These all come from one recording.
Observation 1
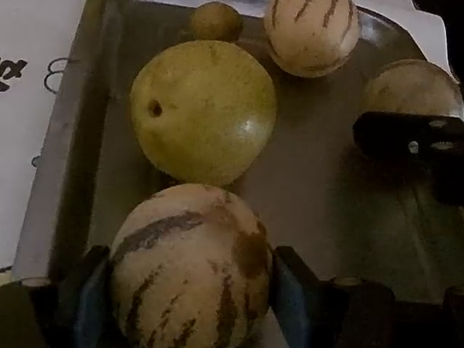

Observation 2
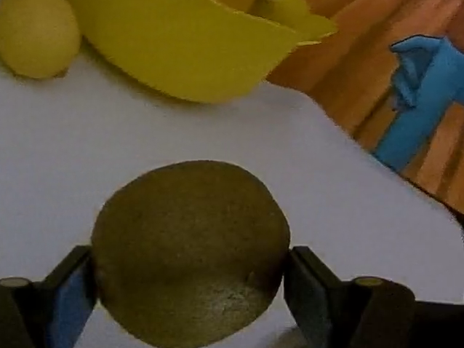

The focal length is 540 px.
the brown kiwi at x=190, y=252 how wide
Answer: 5.2 cm
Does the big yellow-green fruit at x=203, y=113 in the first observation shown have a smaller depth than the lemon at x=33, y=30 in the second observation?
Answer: Yes
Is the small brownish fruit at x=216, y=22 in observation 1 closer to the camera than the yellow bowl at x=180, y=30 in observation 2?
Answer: Yes
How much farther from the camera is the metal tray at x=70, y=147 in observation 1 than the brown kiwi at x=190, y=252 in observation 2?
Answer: 6.7 cm
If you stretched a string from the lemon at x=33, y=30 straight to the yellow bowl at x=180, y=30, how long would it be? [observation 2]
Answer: 9.1 cm
